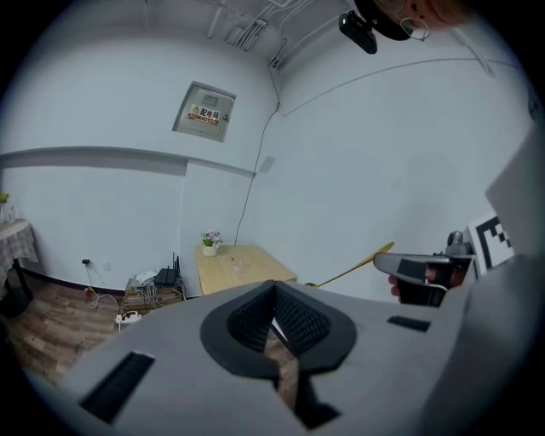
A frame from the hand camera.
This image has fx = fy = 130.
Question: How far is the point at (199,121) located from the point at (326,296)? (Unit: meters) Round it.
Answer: approx 1.42 m

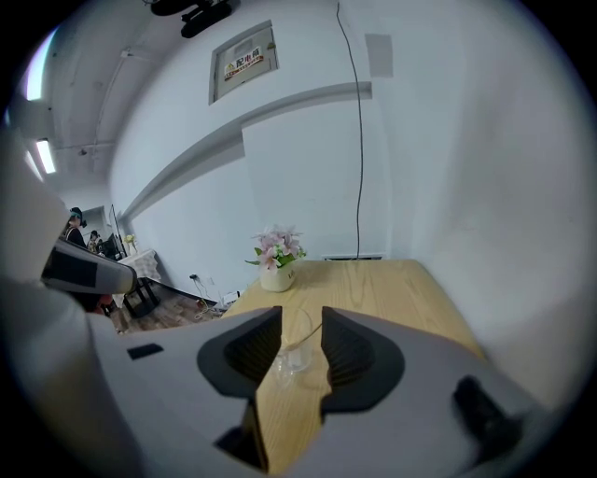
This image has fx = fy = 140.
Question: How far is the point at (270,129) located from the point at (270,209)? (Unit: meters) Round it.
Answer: approx 0.41 m

